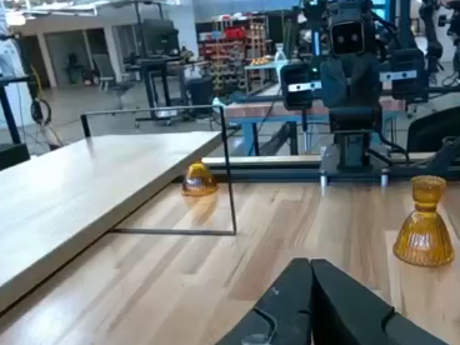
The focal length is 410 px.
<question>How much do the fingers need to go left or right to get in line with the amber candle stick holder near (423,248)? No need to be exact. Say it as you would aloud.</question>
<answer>right sixteen centimetres</answer>
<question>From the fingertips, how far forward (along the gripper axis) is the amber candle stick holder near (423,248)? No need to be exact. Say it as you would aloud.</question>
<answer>thirty-two centimetres</answer>
